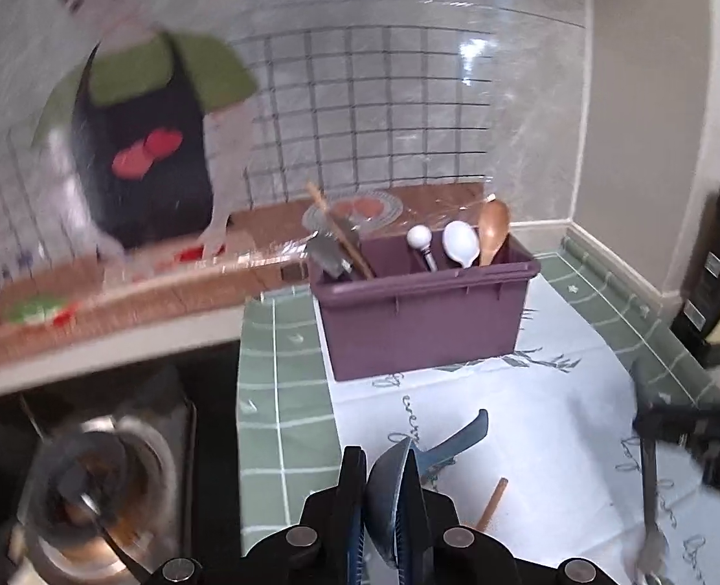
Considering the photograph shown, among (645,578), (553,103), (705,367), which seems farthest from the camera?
(553,103)

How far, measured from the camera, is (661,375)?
1.069 feet

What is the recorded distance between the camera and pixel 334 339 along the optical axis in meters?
0.33

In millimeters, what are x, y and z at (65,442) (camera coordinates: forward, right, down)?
(274, -277, 124)

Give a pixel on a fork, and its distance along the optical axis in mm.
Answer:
(651, 499), 196 mm

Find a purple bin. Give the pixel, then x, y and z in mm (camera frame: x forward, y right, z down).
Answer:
[424,321], at (333, 54, 24)

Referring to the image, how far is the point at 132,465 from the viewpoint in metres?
0.26

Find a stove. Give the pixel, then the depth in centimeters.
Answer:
(97, 499), 23.3 centimeters

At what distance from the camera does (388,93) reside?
39.9 centimetres

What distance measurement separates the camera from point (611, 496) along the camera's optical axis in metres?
0.23

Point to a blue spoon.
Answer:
[390, 508]

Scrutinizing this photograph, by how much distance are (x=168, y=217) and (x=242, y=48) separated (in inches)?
8.17

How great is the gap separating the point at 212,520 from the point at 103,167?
0.39 m

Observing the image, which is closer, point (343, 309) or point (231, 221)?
point (343, 309)

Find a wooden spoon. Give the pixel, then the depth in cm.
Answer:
(493, 227), 36.9 cm

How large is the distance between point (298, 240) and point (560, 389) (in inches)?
13.13

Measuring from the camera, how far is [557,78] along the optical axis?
1.337ft

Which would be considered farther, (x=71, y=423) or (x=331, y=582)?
(x=71, y=423)

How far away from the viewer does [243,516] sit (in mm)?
244

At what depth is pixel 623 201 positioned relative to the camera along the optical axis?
1.339ft

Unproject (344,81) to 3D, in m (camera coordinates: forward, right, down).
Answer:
(0.384, -0.018, -0.227)

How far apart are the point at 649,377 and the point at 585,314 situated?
0.11 meters

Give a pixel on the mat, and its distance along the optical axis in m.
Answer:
[537, 434], 0.294 m
